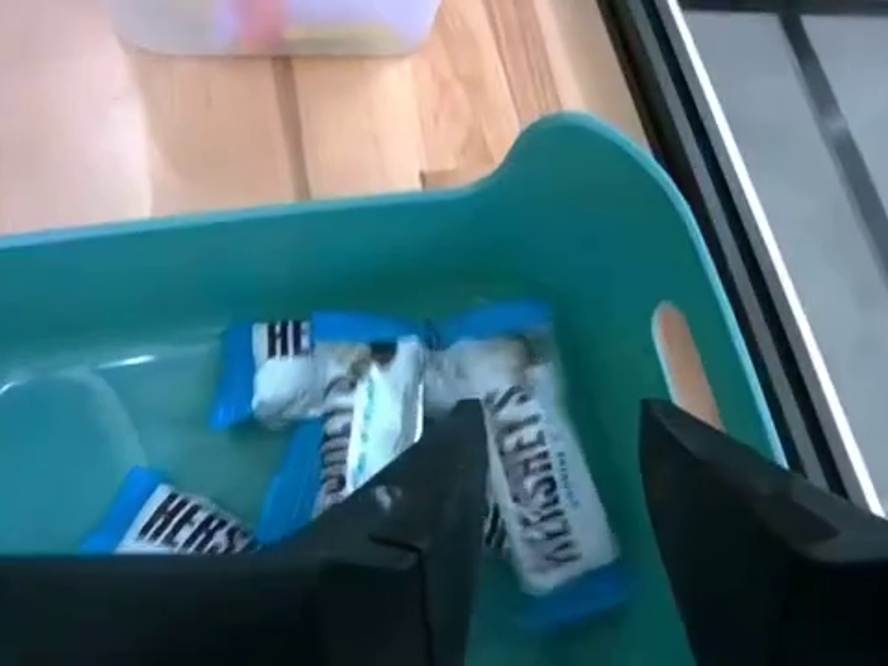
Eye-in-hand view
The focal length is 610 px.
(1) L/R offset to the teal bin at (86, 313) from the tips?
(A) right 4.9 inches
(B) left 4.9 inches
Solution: B
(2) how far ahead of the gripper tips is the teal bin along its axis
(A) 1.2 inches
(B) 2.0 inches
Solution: B
